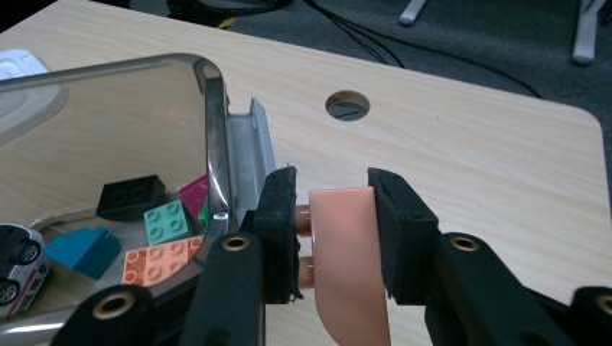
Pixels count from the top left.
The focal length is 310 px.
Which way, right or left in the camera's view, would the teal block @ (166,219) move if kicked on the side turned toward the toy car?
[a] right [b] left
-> a
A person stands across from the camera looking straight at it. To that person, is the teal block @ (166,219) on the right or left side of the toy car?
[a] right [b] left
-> b
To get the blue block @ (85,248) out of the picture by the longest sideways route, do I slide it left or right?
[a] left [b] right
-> b
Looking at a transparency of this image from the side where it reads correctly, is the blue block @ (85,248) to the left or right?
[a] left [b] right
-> a
